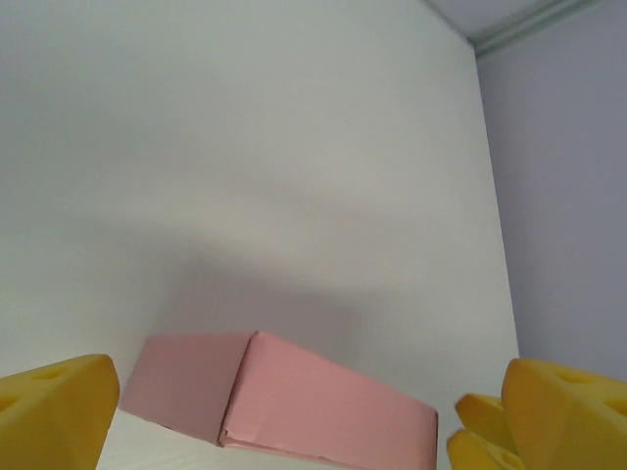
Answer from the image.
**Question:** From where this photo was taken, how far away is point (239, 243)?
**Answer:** 10.7 in.

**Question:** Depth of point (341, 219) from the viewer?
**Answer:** 13.9 in.

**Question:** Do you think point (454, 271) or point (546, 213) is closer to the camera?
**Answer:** Point (454, 271).

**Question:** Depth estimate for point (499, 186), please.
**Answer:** 26.9 in.

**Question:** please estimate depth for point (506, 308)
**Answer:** 23.5 in.

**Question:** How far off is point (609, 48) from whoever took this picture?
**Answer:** 22.7 in.

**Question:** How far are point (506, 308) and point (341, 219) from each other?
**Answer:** 15.5 in.

